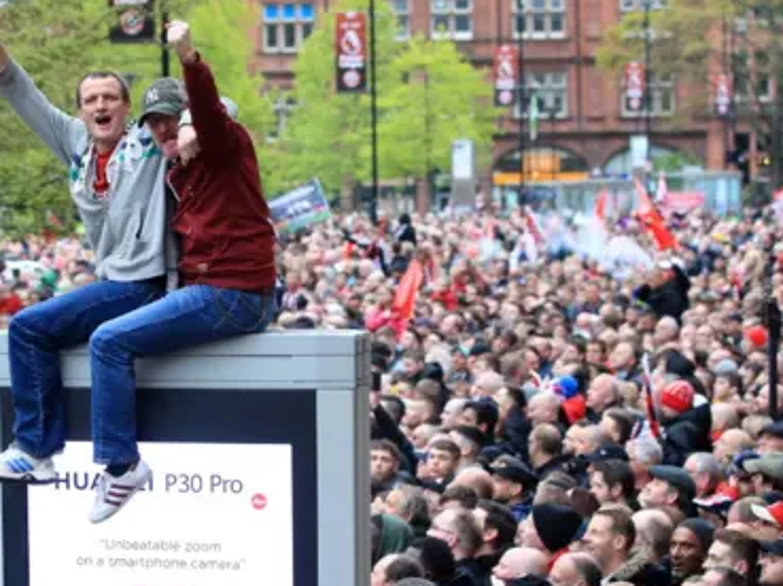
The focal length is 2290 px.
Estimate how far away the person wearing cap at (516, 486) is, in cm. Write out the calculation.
Opposite edges: (489, 467), (532, 501)
Real span ≈ 32.3 cm
Span in pixels = √((532 − 489)² + (501 − 467)²) = 55 px
Depth = focal length × real span ÷ span in pixels = 2290 × 32.3 ÷ 55 = 1344.9 cm
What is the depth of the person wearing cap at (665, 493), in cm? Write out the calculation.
Opposite edges: (640, 492), (696, 492)
Real span ≈ 29.9 cm
Span in pixels = 696 − 640 = 56 px
Depth = focal length × real span ÷ span in pixels = 2290 × 29.9 ÷ 56 = 1222.7 cm
